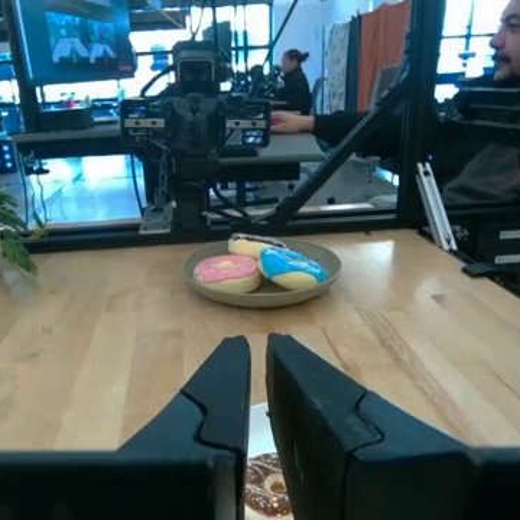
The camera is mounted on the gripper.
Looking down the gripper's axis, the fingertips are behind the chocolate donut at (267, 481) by thirteen centimetres.
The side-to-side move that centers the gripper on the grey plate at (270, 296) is six centimetres right.
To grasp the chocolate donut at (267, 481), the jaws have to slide right.
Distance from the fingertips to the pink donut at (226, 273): forty-five centimetres.
